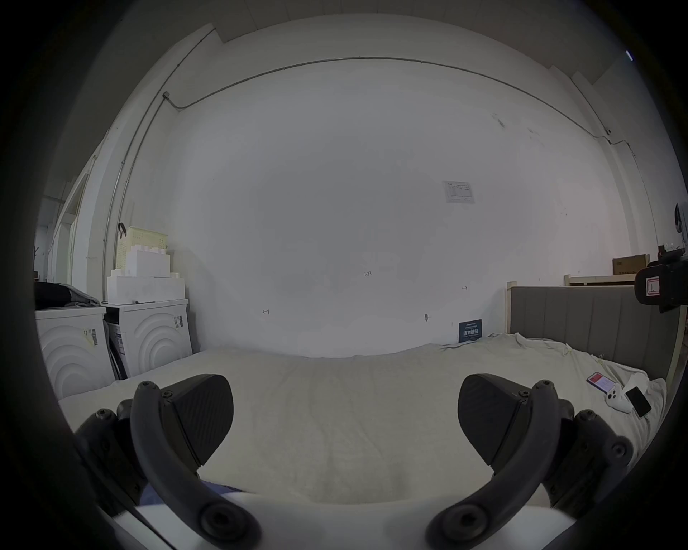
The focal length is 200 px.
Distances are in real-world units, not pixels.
The estimated distance from the spot at (363, 163) to the spot at (511, 366) is 54.3 inches.
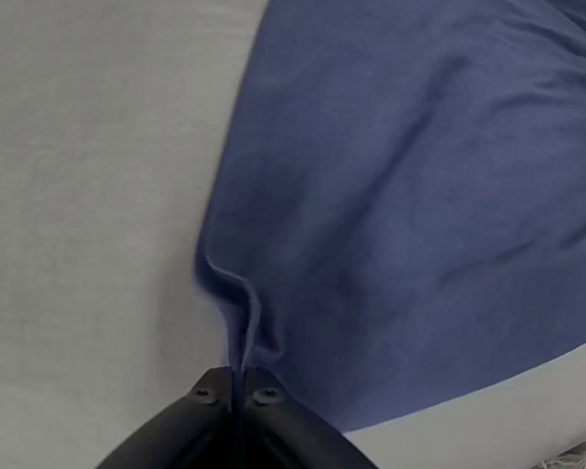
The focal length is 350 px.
The estimated distance from the spot at (369, 234) to the spot at (259, 398) is 3.7 inches.
